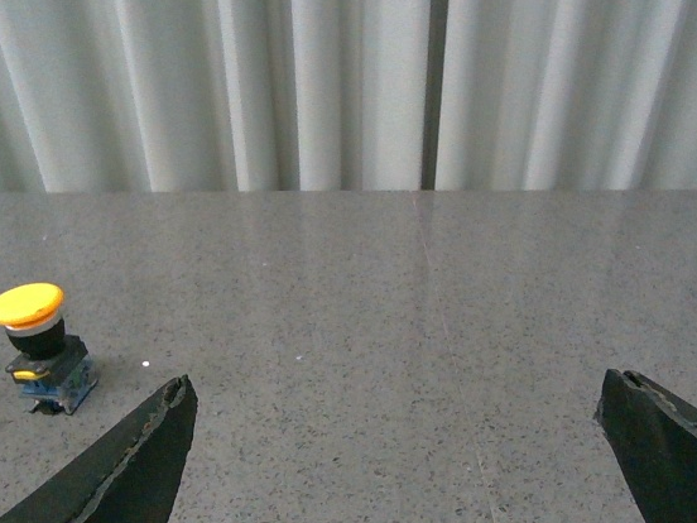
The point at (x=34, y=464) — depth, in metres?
Close to 0.274 metres.

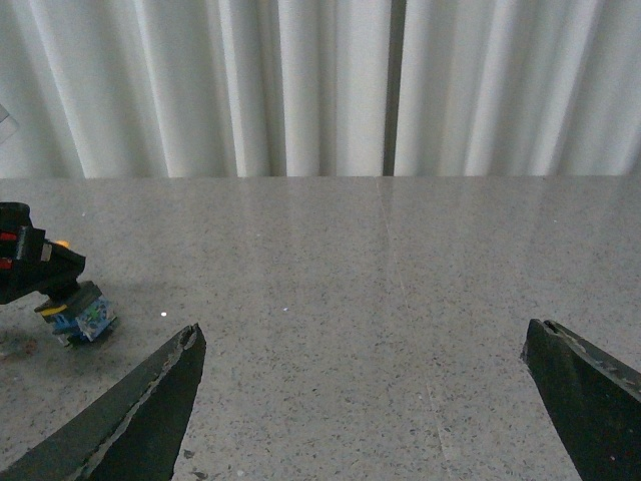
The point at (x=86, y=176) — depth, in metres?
Close to 0.673 metres.

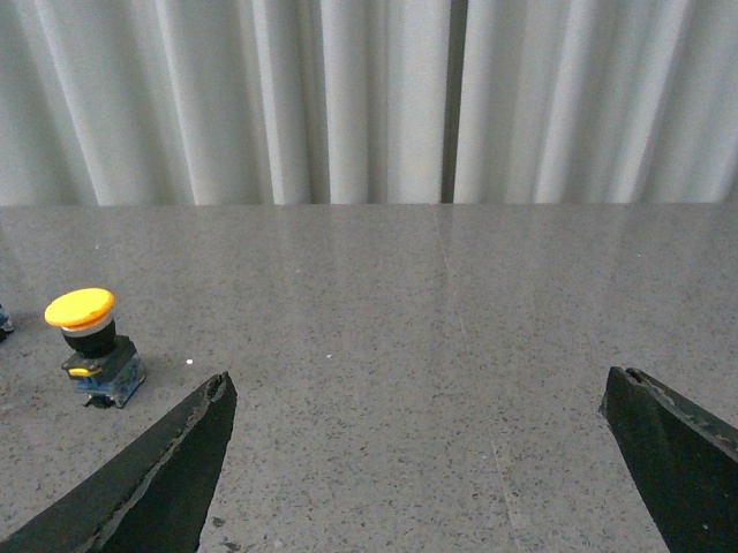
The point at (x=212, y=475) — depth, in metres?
Close to 0.089 metres.

